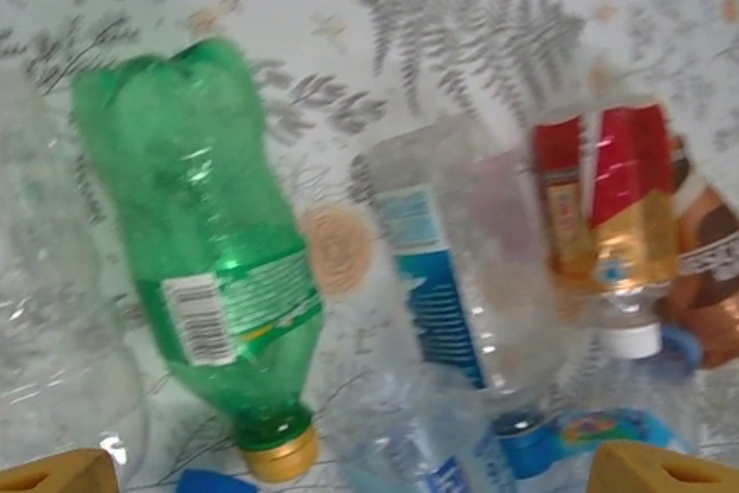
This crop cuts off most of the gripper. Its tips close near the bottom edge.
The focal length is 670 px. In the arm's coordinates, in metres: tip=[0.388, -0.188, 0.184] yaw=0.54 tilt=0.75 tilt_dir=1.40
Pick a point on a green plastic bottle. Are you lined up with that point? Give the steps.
Green plastic bottle: pixel (172, 127)
Spot straight below the gripper: (109, 373)
Error right in the image: about 0.006 m
Error up in the image: about 0.079 m
Image right, in the arm's axes = (cos(yaw), sin(yaw)) = (cos(0.54), sin(0.54)) = (0.858, 0.514)
Image up, in the arm's axes = (-sin(yaw), cos(yaw)) = (-0.514, 0.858)
Move = error right * image right + error up * image up = 0.006 * (0.858, 0.514) + 0.079 * (-0.514, 0.858) = (-0.035, 0.071) m
Goal = tip + move = (0.388, -0.188) + (-0.035, 0.071) = (0.353, -0.117) m
Distance to move = sqrt((-0.035)^2 + 0.071^2) = 0.079 m
Lined up (within 0.02 m)? 0.079 >= 0.02, so no
